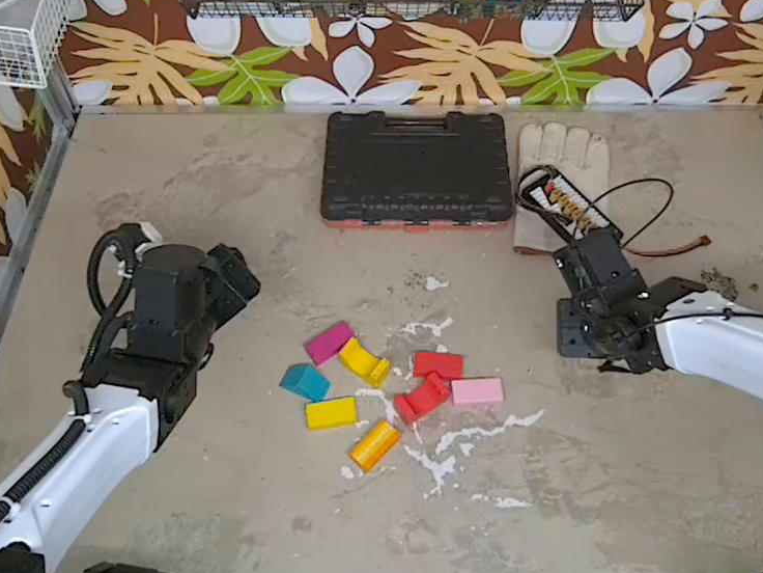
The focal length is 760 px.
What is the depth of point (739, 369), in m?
0.58
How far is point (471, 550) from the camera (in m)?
0.82
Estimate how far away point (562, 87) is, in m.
1.24
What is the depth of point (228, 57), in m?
1.19
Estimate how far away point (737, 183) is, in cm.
114.2
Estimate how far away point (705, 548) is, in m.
0.82
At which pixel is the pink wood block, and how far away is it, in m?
(464, 391), 0.921 m
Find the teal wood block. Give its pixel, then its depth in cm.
(302, 379), 91.3 cm
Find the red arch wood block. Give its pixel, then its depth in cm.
(408, 408), 89.4 cm
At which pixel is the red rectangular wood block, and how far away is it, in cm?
(425, 362), 95.4 cm
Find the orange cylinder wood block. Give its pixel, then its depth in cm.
(372, 449), 87.7 cm
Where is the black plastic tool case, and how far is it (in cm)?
(454, 169), 110.3 cm
